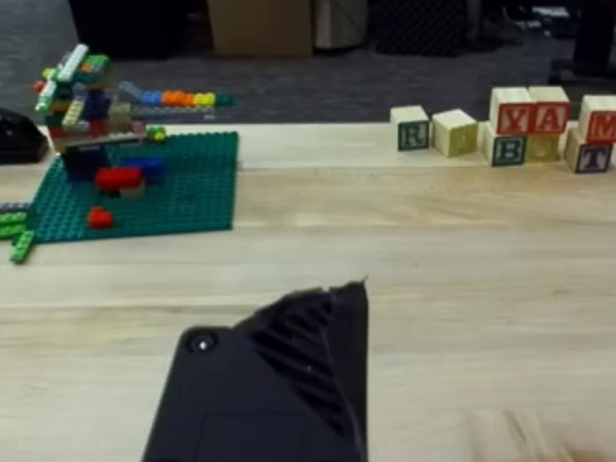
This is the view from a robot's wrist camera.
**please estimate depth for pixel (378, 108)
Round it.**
281 centimeters

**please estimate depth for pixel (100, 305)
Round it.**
46 centimeters

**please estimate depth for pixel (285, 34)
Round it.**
324 centimeters

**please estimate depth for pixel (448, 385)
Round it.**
38 centimeters

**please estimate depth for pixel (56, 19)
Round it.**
395 centimeters

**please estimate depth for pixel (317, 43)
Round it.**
331 centimeters

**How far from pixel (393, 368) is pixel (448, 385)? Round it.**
3 centimeters

